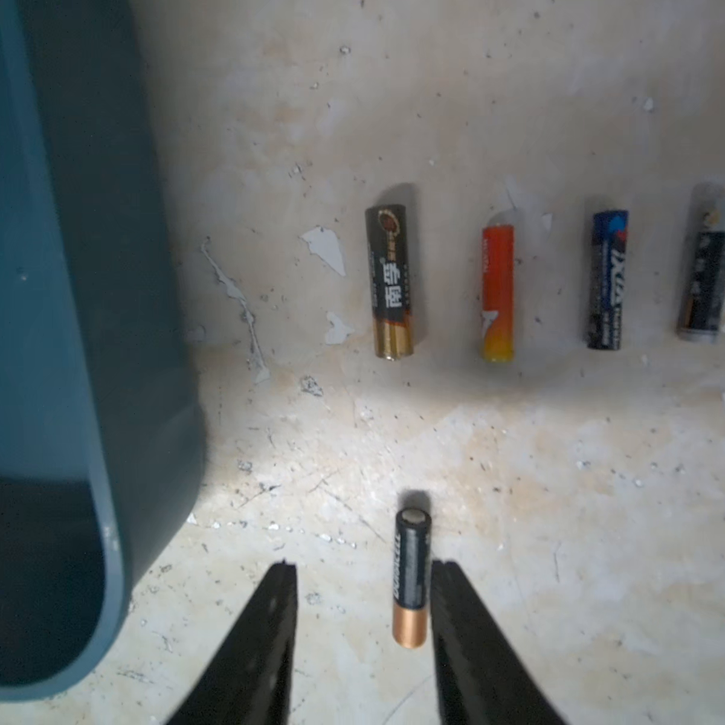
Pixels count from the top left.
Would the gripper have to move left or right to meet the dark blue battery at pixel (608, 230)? Going by the photo, right.
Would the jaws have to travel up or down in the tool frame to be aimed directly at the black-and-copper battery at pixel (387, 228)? Move up.
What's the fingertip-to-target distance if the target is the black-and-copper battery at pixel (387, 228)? Distance is 99 mm.
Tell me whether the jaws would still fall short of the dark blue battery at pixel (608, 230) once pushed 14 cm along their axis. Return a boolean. false
